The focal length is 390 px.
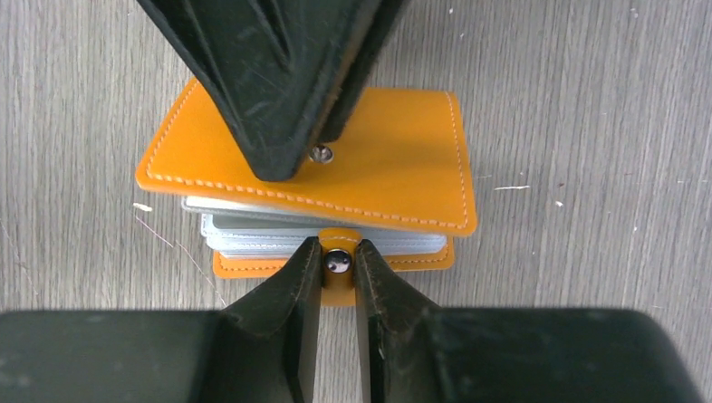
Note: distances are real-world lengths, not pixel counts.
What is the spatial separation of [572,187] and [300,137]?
0.150 m

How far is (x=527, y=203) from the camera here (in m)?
0.188

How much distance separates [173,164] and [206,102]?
0.099ft

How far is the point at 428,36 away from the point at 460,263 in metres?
0.106

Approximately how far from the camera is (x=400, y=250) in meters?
0.154

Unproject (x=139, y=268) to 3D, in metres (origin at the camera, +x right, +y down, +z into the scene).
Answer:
(-0.099, 0.031, 0.176)

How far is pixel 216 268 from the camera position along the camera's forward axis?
0.528ft

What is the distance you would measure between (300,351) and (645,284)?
19.8cm

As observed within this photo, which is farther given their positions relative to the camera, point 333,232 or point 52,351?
point 333,232

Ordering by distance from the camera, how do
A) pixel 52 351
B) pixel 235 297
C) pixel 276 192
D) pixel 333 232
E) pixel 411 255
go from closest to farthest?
pixel 52 351 → pixel 276 192 → pixel 333 232 → pixel 411 255 → pixel 235 297

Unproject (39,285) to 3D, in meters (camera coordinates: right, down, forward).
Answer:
(-0.145, 0.039, 0.173)

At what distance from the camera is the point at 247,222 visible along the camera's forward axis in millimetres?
141

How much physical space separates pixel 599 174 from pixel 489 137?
57 mm

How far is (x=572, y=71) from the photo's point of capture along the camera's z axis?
0.183 m

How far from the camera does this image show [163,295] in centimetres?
17.9

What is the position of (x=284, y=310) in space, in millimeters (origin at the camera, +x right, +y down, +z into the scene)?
(-15, 22, 80)

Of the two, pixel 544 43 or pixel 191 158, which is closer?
pixel 191 158

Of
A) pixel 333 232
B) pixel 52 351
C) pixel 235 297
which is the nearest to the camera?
pixel 52 351

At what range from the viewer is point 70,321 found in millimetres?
33

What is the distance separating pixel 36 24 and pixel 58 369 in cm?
19.4

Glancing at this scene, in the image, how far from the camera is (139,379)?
0.030 m

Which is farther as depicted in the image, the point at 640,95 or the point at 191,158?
the point at 640,95

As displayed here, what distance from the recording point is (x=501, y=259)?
7.50 inches
